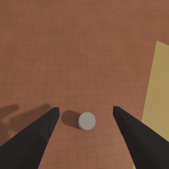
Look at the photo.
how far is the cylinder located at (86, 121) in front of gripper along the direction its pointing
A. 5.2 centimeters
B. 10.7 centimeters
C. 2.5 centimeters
A.
